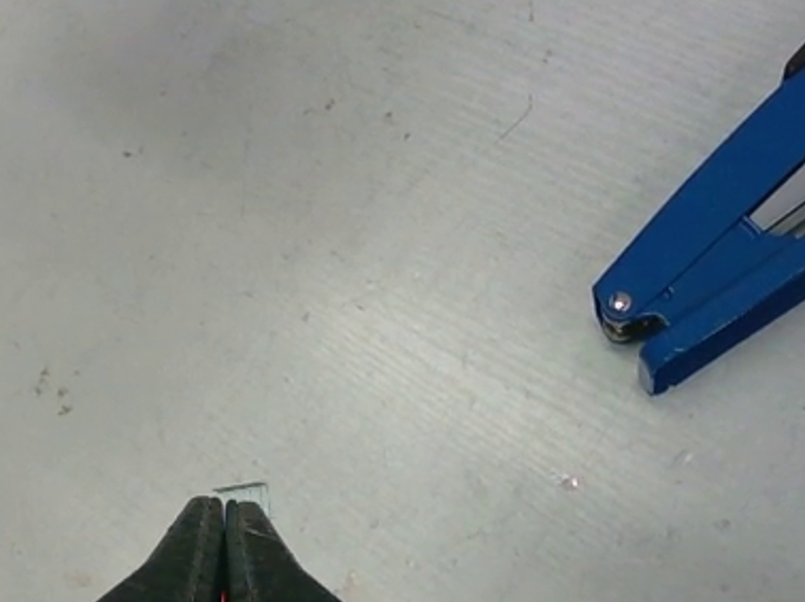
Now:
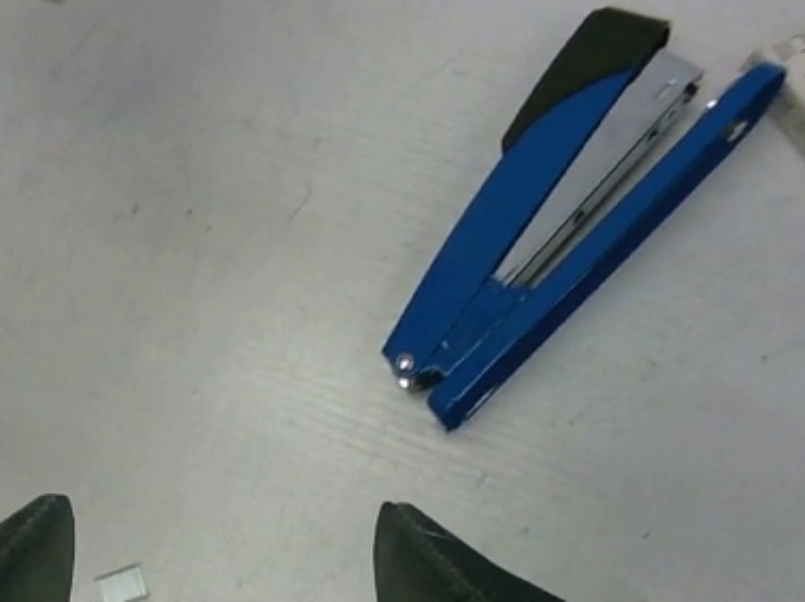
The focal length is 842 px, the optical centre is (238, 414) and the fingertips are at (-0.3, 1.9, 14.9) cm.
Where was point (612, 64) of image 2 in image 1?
out of view
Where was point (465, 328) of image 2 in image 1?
[700, 274]
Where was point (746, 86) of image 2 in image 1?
out of view
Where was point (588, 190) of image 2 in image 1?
out of view
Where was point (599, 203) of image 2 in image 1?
out of view
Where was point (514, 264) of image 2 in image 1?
[776, 209]
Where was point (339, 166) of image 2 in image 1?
[570, 84]
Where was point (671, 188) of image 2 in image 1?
out of view
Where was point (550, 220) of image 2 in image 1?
out of view
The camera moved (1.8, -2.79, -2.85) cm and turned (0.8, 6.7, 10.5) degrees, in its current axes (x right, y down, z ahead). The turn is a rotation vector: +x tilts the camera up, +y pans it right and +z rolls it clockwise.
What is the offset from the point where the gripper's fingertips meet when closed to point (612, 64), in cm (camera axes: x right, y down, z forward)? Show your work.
Match in image 1: out of view, so can't triangulate
Estimated depth ≈ 27.3 cm
Right of the camera ≈ 12.3 cm
Down from the camera ≈ -11.5 cm
From the fingertips = (right, down, depth) − fingertips = (12.3, -11.5, 27.3) − (-0.3, 1.9, 14.9) = (12.6, -13.4, 12.4) cm
Is that point where the fingertips would close? no
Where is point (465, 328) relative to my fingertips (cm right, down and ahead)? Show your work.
Match in image 1: (700, 274)
Lens distortion: small
Without the rotation = (700, 274) rotated by (-0.8, -6.7, -10.5) degrees = (549, 224)
Shift in y = 224 − 328 = -104 px
Pixels from centre = 224 − 414 = -190 px
Depth = (focal length × move down − pixels from centre × move ahead) / shift = (842 × (-2.79) − (-190) × (-2.85)) / (-104) = (-2349.18 − 541.5) / (-104) = -2890.68 / (-104) = 27.8 cm
Right of the camera = (x − centre x) × depth / focal length = (465 − 238) × 27.8 / 842 = 7.5 cm
Down from the camera = (y − centre y) × depth / focal length = (328 − 414) × 27.8 / 842 = -2.8 cm
From the fingertips = (right, down, depth) − fingertips = (7.5, -2.8, 27.8) − (-0.3, 1.9, 14.9) = (7.8, -4.7, 12.9) cm
Is that point where the fingertips would close? no
